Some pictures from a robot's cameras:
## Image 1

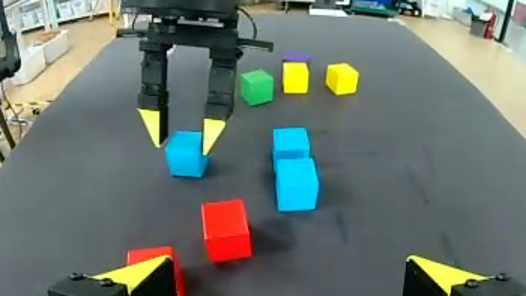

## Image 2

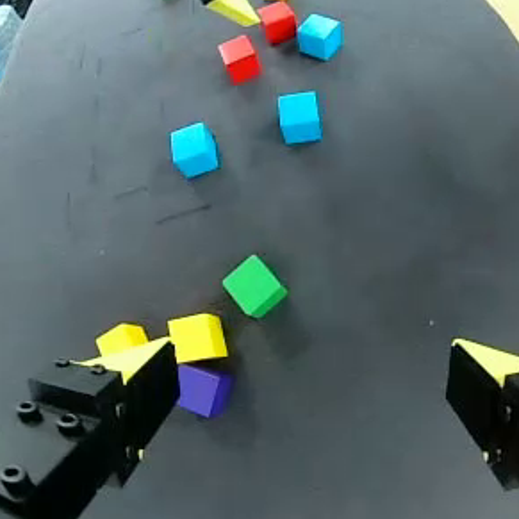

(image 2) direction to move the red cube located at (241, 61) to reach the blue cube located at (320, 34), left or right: right
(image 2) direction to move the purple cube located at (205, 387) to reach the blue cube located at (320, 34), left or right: right
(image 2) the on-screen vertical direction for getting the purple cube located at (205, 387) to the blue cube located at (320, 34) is up
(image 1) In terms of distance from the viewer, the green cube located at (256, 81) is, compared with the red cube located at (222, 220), farther.
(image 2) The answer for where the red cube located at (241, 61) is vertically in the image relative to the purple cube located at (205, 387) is up.
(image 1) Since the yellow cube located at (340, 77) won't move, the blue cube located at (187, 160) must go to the right in the image to meet it.
